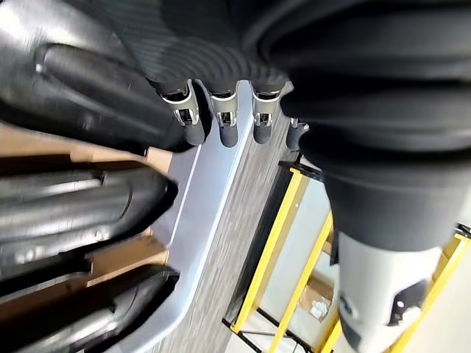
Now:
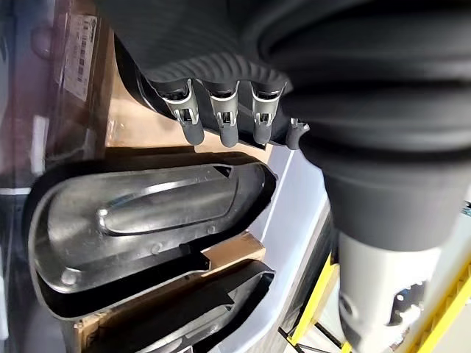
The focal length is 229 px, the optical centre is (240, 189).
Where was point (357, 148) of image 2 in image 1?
on the gripper
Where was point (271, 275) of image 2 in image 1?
[177, 276]
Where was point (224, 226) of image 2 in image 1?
[117, 231]
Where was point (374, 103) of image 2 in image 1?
on the gripper
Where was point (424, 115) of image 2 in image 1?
on the gripper
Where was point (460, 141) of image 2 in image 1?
on the gripper
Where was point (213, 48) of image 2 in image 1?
on the gripper
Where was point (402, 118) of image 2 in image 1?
on the gripper
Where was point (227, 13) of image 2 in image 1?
on the gripper
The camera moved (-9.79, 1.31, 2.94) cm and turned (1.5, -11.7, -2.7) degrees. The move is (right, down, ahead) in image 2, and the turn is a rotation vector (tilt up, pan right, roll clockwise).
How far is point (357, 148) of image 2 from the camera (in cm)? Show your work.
Match in image 1: it moves with the camera, so can't triangulate
Depth by eye: about 5.4 cm
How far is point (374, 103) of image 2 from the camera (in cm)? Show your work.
Match in image 1: it moves with the camera, so can't triangulate
Depth by eye: about 4.7 cm
